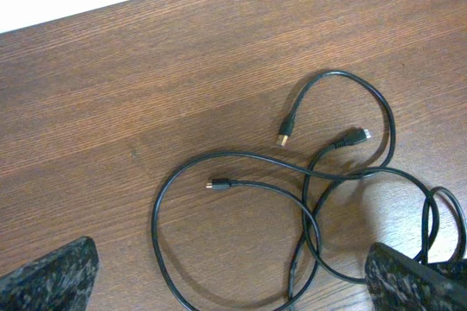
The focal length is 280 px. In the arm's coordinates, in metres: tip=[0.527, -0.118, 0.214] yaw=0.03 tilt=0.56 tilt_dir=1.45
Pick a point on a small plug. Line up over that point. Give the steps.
Small plug: at (218, 184)
Going straight down, the gripper lands at: (218, 205)
Gap right in the picture ≈ 0.000 m
Gap up in the picture ≈ 0.023 m
Picture right, in the arm's axes = (cos(yaw), sin(yaw)) = (cos(0.03), sin(0.03)) = (1.000, 0.030)
Picture up, in the arm's axes = (-sin(yaw), cos(yaw)) = (-0.030, 1.000)
Move = gap right × picture right + gap up × picture up = 0.000 × (1.000, 0.030) + 0.023 × (-0.030, 1.000) = (-0.001, 0.023) m
New position = tip + move = (0.527, -0.118) + (-0.001, 0.023) = (0.526, -0.095) m
Length of the move = √((-0.001)² + 0.023²) = 0.023 m
Lined up to begin with (within 0.02 m)? 0.023 ≥ 0.02, so no
